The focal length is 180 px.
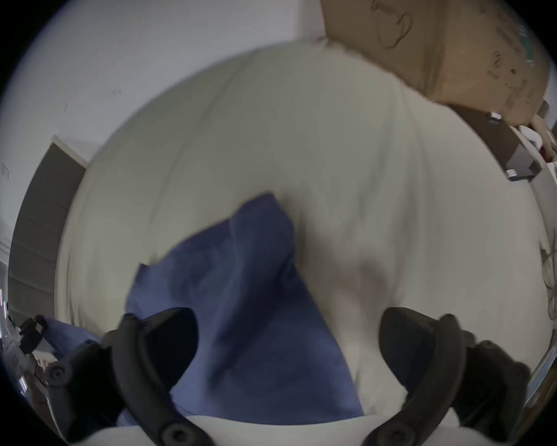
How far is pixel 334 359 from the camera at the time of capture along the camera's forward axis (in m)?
0.09

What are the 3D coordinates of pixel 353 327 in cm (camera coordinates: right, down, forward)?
(4.7, 6.7, 9.3)

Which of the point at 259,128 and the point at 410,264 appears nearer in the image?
the point at 410,264

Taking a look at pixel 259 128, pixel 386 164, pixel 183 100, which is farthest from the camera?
pixel 183 100

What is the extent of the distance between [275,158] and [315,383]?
188 mm

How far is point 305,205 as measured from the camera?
133 mm

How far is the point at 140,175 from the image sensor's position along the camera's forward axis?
219 millimetres

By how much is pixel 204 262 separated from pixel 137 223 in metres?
0.13

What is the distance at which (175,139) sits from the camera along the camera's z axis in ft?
0.75

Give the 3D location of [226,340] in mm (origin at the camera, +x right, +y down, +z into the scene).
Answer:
(-38, 83, 105)

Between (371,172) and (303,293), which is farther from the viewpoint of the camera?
(371,172)

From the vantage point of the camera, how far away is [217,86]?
287mm

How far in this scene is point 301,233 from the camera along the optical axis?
0.411 ft

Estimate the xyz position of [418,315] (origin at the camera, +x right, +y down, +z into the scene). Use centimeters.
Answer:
(9.0, 5.9, 8.0)

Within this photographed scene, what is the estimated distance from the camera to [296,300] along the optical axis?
10.8cm

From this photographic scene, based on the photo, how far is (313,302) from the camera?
0.10 meters

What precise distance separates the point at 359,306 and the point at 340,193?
0.08 metres

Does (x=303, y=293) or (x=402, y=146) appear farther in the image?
(x=402, y=146)

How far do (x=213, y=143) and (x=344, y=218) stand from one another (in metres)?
0.17

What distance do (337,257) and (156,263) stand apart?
165mm

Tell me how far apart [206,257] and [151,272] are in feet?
0.23

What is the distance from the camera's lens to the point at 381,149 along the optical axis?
0.456 feet

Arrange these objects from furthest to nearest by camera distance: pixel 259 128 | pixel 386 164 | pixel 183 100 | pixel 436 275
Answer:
pixel 183 100 > pixel 259 128 > pixel 386 164 > pixel 436 275
